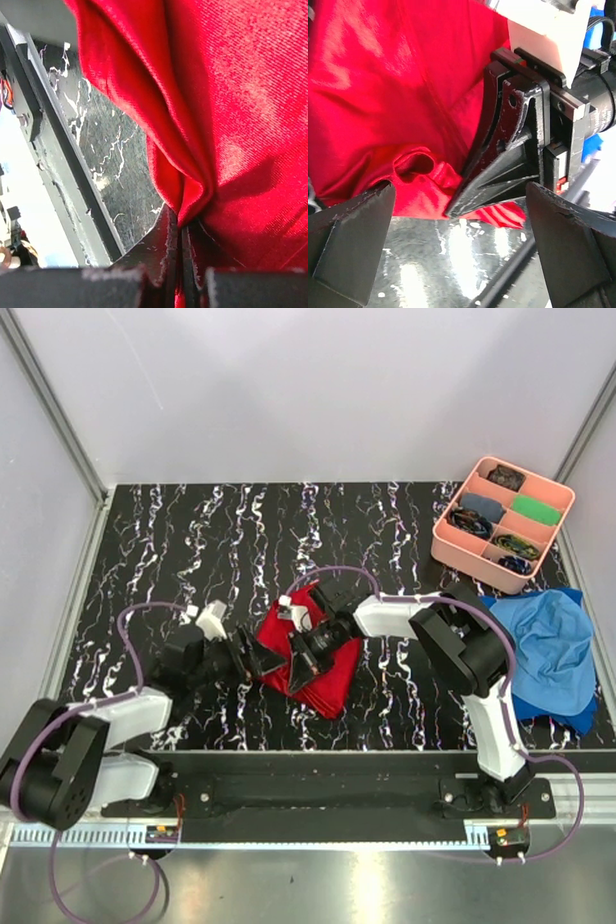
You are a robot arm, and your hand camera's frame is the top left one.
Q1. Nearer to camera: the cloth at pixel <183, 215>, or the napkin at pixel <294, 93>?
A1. the napkin

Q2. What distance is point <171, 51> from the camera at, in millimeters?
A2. 120 mm

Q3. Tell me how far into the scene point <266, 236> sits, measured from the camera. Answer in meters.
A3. 0.104 m

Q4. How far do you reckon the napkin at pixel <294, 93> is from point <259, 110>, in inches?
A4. 0.5 in

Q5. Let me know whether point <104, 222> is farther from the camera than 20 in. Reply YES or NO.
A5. NO

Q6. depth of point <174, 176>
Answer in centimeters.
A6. 12.7 cm

